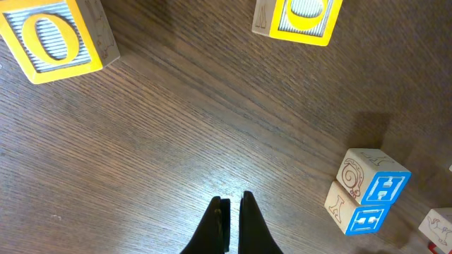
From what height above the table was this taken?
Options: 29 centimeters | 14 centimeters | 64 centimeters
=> 14 centimeters
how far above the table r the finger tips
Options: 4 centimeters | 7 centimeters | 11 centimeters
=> 7 centimeters
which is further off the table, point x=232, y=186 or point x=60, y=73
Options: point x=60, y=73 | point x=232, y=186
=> point x=60, y=73
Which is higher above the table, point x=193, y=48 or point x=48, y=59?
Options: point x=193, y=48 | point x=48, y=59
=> point x=48, y=59
